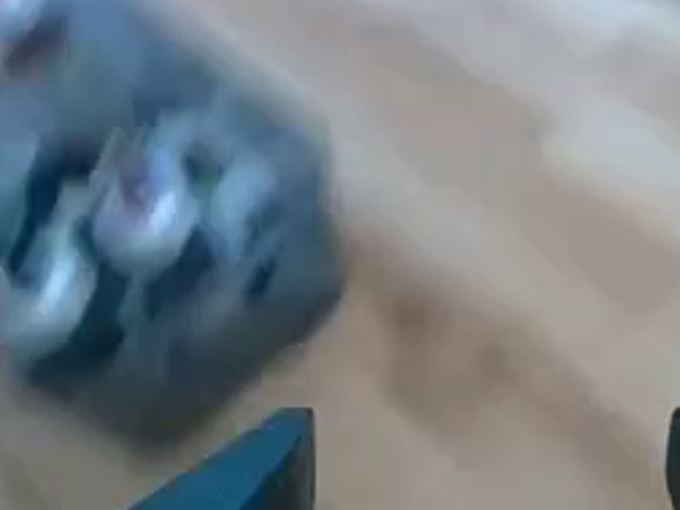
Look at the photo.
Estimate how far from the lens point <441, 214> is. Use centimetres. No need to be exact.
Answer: About 38 cm.
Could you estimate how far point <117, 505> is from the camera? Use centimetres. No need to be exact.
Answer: About 34 cm.
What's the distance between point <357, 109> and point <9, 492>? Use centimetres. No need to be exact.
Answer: About 23 cm.
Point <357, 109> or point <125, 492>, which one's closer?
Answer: Point <125, 492>.
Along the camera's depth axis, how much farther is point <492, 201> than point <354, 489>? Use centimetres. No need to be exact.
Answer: About 6 cm.
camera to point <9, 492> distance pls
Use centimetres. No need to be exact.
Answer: About 35 cm.
